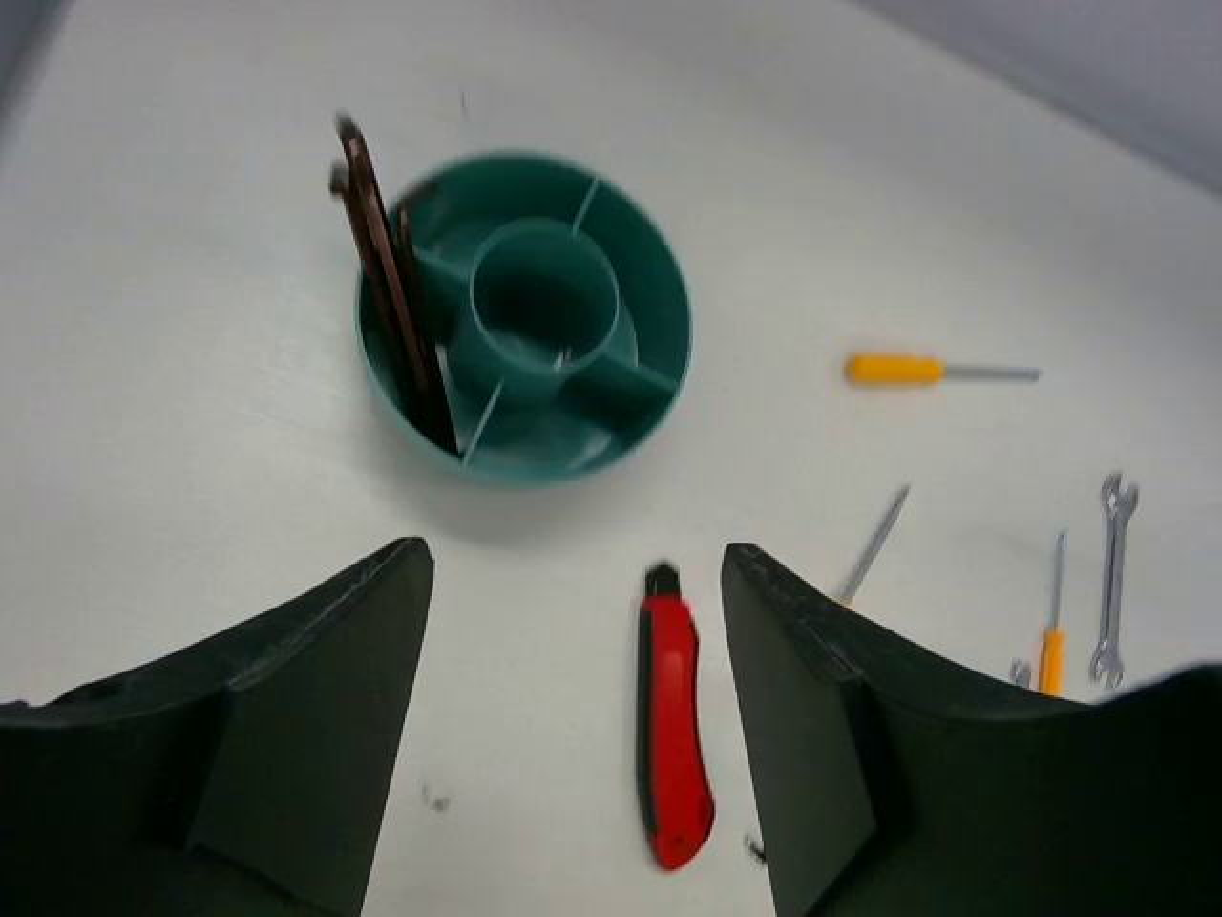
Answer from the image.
[request] Can you confirm whether the red knife at 671,736 is wider than 2 inches?
[reply] No
[request] What horizontal direction, left or right, takes the orange screwdriver at 936,369 to the red knife at 671,736 in this picture?
[reply] left
[request] When the red knife at 671,736 is moved to the orange screwdriver at 936,369, is the motion up or down in the image?
[reply] up
